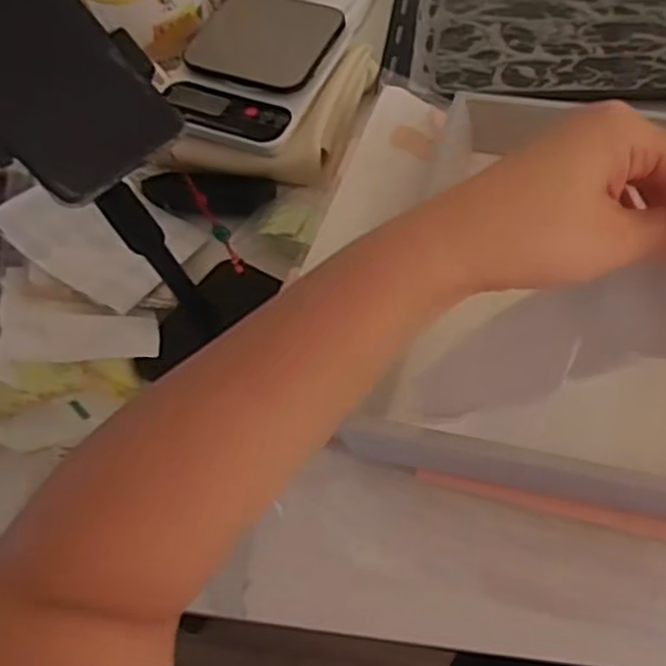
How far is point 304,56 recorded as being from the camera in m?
0.663

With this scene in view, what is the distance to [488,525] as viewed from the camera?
45.7 centimetres

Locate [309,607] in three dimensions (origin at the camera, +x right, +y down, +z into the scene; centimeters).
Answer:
(-1.1, 19.1, 46.8)

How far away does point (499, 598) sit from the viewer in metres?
0.450

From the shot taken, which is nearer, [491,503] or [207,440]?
[207,440]

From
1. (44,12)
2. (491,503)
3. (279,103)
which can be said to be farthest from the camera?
(279,103)

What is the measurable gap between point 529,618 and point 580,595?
4.1 cm

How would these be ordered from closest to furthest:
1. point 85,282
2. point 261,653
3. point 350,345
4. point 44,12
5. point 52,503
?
point 350,345, point 52,503, point 44,12, point 85,282, point 261,653

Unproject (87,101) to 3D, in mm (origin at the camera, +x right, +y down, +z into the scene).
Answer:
(-112, -111, 374)

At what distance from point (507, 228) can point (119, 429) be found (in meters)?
0.174

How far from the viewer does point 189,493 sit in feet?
0.966

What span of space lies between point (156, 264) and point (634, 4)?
56.3cm

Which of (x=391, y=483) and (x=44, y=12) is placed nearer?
(x=44, y=12)

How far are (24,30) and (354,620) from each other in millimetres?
391

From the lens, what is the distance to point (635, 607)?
409 millimetres

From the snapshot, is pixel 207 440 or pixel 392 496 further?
pixel 392 496

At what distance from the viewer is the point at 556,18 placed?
2.292 feet

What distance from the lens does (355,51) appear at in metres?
0.672

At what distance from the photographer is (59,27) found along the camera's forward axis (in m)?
0.378

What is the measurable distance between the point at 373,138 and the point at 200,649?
33.29 inches

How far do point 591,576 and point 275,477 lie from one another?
25.8 cm

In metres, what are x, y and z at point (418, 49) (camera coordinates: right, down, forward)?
(0.098, -0.292, 0.710)

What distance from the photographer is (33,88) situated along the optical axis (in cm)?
36.9
